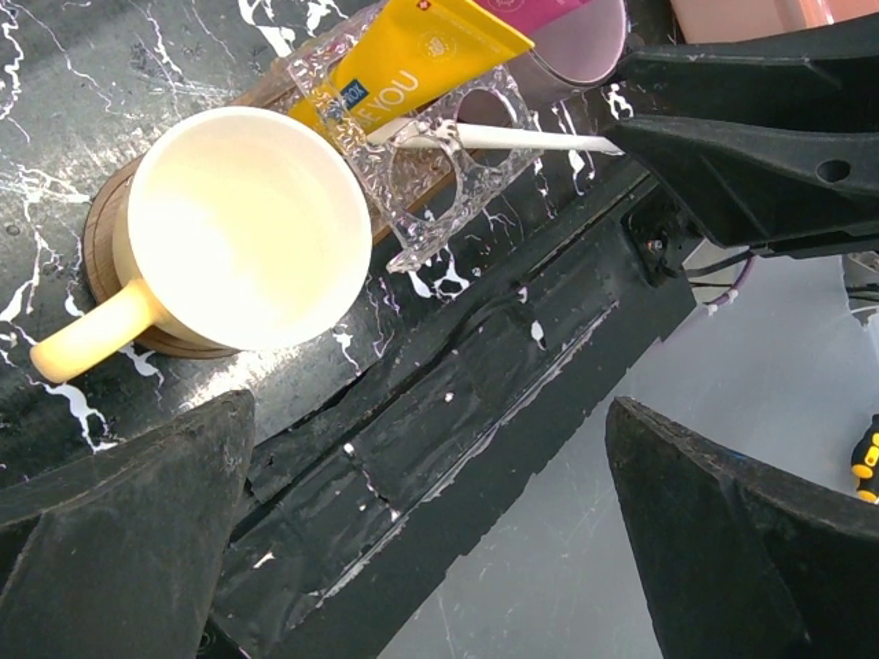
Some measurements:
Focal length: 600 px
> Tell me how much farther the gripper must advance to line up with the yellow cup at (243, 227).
Approximately 3.0 inches
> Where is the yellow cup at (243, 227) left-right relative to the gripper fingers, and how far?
Left by 2.5 inches
